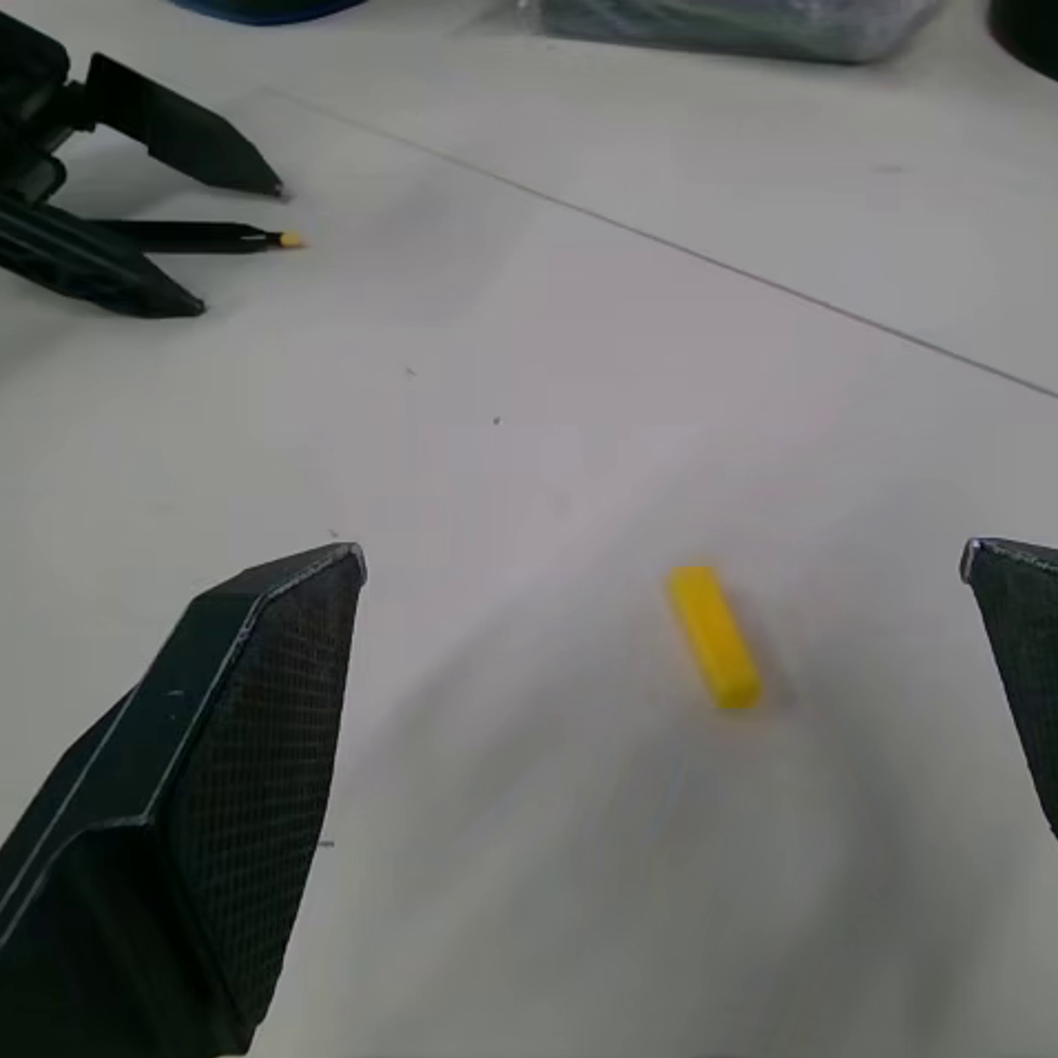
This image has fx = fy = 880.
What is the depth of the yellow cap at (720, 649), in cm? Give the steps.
Physical span ≈ 3.5 cm
Endpoints: (685, 568), (745, 706)
Span in the image = sqrt((745 - 685)^2 + (706 - 568)^2) = 150 px
Distance = focal length * physical span / span in the image = 880 * 3.5 / 150 = 20.5 cm
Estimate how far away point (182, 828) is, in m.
0.060
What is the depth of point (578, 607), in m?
0.213
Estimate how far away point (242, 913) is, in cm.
6.8
